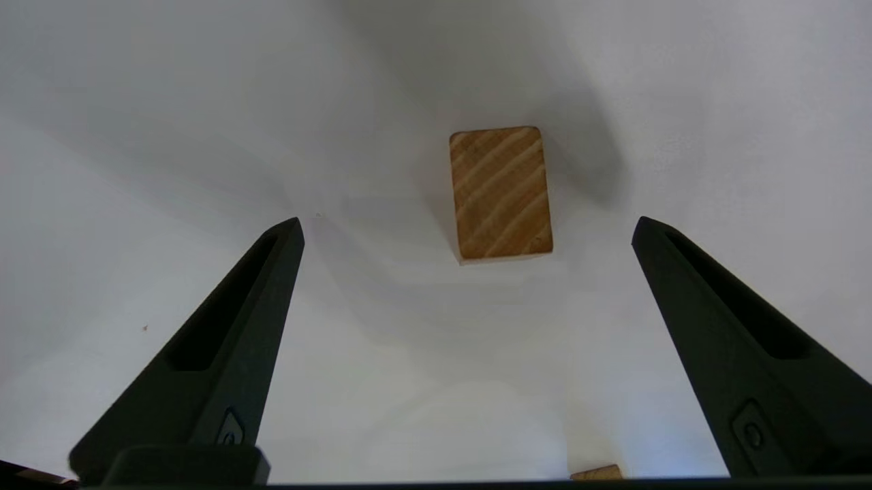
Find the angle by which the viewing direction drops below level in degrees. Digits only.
51
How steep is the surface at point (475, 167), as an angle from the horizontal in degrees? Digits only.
34
